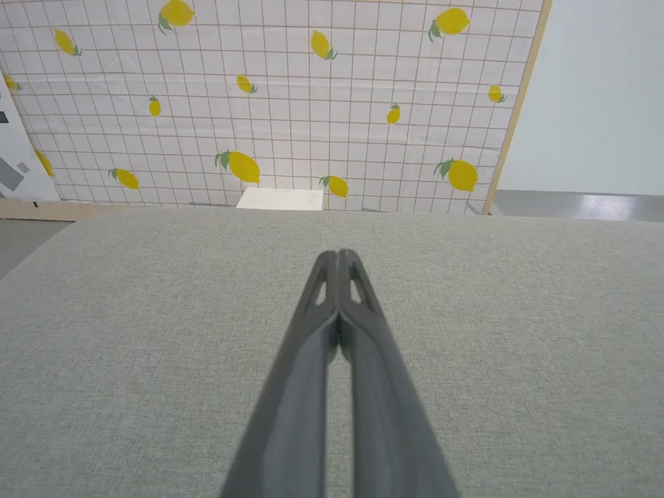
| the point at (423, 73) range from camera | 747 millimetres |
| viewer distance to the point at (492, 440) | 198 millimetres |
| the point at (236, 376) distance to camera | 227 millimetres |
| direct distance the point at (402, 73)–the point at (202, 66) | 455 millimetres |
